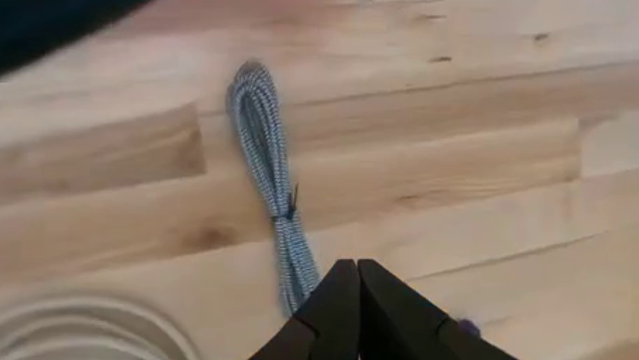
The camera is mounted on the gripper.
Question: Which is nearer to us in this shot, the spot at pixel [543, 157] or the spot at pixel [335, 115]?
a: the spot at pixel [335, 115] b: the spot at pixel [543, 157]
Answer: a: the spot at pixel [335, 115]

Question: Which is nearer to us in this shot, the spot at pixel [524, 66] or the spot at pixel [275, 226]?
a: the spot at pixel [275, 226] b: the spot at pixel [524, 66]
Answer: a: the spot at pixel [275, 226]

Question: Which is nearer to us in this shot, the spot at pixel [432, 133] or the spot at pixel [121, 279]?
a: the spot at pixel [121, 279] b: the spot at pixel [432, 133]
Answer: a: the spot at pixel [121, 279]

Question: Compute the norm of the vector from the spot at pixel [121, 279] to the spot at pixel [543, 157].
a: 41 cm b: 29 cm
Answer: b: 29 cm

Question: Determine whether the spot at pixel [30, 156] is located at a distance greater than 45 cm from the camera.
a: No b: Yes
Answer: a: No

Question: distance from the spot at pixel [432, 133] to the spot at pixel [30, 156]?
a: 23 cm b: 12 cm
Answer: a: 23 cm

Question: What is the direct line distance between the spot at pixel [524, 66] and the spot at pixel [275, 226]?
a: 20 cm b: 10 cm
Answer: a: 20 cm

